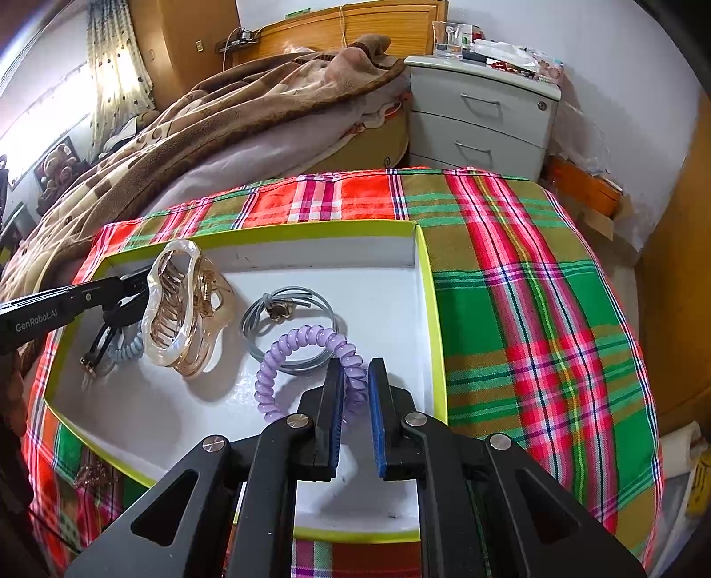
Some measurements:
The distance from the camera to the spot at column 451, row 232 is 0.184 meters.
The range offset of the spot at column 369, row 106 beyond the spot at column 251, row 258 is 0.383 meters.
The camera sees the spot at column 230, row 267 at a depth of 0.178 meters.
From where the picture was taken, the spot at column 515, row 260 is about 0.163 meters away.
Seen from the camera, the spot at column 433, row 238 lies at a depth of 0.183 meters.
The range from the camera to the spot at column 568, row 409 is 0.103 meters.
